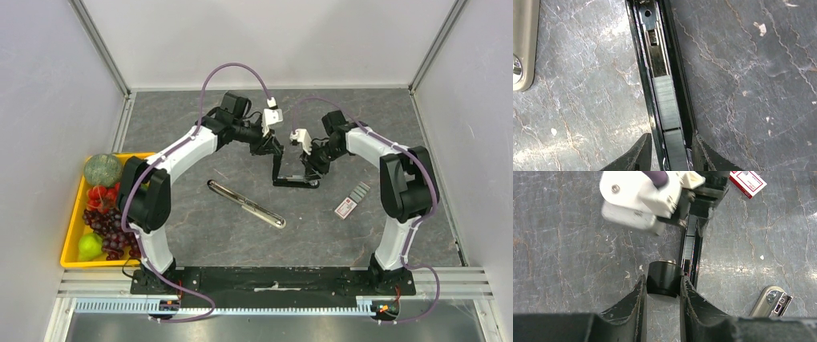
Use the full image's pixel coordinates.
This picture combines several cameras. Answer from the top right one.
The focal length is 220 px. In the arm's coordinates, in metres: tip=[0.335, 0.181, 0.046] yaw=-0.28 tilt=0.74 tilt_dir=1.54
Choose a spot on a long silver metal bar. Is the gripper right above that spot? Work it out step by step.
Long silver metal bar: pixel (520, 33)
Where the gripper would land: (672, 137)
Gap right in the picture ≈ -0.144 m
Gap up in the picture ≈ 0.080 m
Picture right, in the arm's axes = (cos(yaw), sin(yaw)) = (cos(-0.28), sin(-0.28)) = (0.961, -0.276)
Picture up, in the arm's axes = (-sin(yaw), cos(yaw)) = (0.276, 0.961)
Move = gap right * picture right + gap up * picture up = -0.144 * (0.961, -0.276) + 0.080 * (0.276, 0.961) = (-0.116, 0.117) m
Target = tip + move = (0.335, 0.181) + (-0.116, 0.117) = (0.219, 0.298) m
Distance to move = sqrt((-0.116)^2 + 0.117^2) = 0.165 m
Lined up (within 0.02 m)? 0.165 >= 0.02, so no
